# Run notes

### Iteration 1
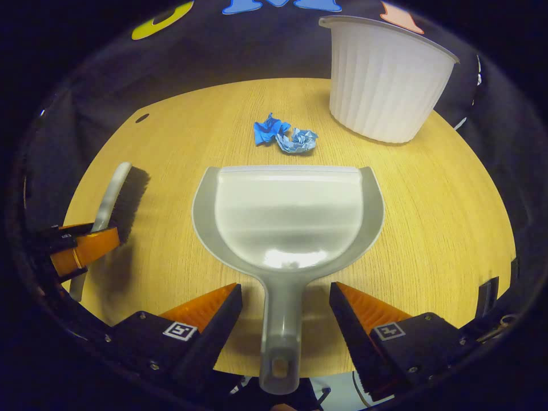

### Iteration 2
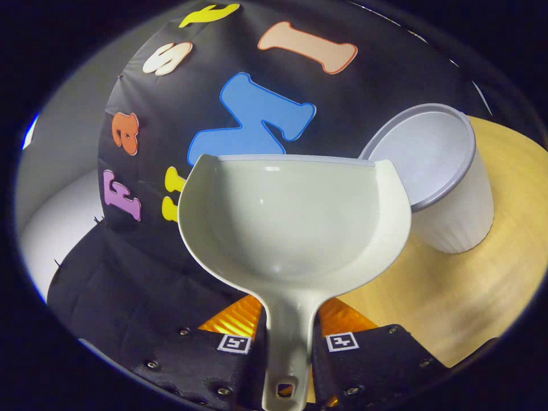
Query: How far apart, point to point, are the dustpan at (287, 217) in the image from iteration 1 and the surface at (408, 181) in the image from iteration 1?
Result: around 18.7 cm
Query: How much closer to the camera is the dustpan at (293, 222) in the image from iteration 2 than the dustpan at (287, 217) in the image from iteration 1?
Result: 3.6 cm
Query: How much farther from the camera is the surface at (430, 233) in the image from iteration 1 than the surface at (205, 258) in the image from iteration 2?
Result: 3.8 cm
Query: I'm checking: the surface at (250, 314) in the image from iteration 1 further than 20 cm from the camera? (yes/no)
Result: no
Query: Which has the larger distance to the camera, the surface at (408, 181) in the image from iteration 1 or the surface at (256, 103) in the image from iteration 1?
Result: the surface at (256, 103) in the image from iteration 1
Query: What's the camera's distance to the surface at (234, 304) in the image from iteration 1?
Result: around 12.1 cm
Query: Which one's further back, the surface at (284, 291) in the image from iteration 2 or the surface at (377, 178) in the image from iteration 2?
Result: the surface at (377, 178) in the image from iteration 2
